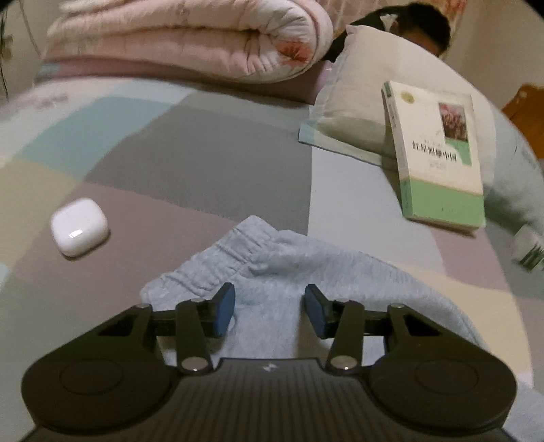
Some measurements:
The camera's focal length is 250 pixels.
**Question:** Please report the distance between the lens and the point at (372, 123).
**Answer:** Maybe 34.9 cm.

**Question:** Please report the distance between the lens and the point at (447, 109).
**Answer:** Maybe 31.2 cm.

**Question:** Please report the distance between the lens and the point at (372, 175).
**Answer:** Maybe 33.4 cm.

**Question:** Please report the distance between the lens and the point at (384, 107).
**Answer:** Maybe 34.3 cm.

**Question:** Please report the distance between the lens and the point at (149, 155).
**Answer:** Maybe 25.9 cm.

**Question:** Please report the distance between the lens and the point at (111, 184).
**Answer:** Maybe 21.3 cm.

